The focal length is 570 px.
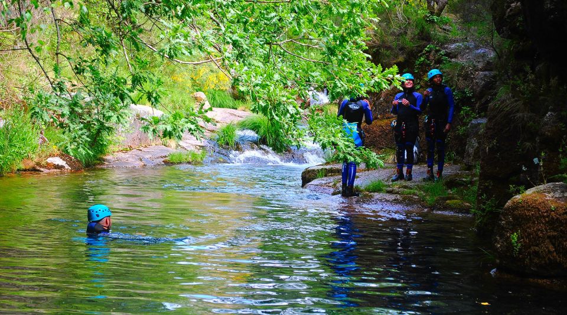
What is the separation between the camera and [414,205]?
34.8 ft

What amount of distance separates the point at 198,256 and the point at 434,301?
266cm

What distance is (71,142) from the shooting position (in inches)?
275

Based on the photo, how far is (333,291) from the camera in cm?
493

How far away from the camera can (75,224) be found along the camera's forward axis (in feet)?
26.9

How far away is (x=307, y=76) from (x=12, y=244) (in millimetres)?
4654

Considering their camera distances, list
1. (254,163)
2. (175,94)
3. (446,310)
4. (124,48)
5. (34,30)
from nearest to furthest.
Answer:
(446,310) < (34,30) < (124,48) < (254,163) < (175,94)

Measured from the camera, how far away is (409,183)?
11.7m

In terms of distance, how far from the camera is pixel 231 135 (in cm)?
2250

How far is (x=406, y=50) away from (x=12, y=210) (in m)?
11.9

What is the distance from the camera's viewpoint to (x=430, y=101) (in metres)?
11.5

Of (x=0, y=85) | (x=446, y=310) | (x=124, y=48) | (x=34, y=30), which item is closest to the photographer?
(x=446, y=310)

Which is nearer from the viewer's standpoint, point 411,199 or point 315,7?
point 315,7

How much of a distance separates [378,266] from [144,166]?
14.0 meters

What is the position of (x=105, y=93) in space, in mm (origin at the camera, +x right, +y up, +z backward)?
(-2275, 822, -7258)

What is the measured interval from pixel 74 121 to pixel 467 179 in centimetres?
738

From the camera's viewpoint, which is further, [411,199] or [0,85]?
[0,85]

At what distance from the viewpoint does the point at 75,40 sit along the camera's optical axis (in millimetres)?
20516

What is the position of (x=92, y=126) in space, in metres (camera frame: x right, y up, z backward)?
(-2.48, 0.40, -7.39)

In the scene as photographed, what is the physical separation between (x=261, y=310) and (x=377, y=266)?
2033 millimetres

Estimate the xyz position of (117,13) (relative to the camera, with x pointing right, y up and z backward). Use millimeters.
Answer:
(-2125, 1840, -7285)

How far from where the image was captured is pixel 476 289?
17.1 feet

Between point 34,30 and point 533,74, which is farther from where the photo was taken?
point 533,74
